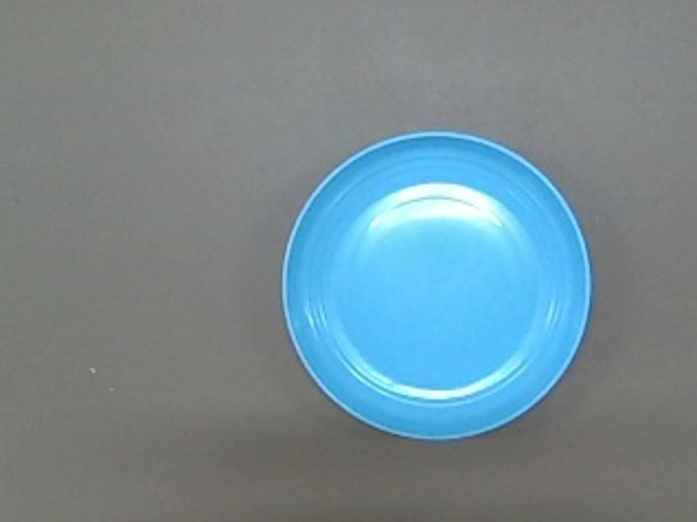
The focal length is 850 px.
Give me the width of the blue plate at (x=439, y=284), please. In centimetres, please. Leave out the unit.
19.7
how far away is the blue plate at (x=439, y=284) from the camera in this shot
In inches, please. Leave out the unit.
22.2
